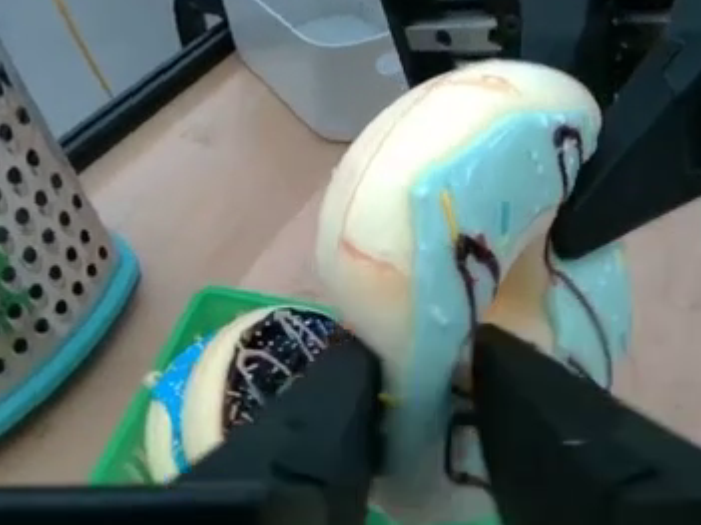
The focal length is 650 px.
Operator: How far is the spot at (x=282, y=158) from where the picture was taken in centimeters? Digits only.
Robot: 45.2
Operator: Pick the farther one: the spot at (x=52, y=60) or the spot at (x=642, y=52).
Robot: spot at (x=52, y=60)
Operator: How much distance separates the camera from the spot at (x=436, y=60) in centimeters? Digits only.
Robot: 21.3
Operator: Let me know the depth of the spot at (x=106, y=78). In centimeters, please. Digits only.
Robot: 209.4
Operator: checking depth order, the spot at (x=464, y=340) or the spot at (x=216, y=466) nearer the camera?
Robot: spot at (x=216, y=466)
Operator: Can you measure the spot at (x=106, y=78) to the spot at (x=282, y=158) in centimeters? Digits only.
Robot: 187.9
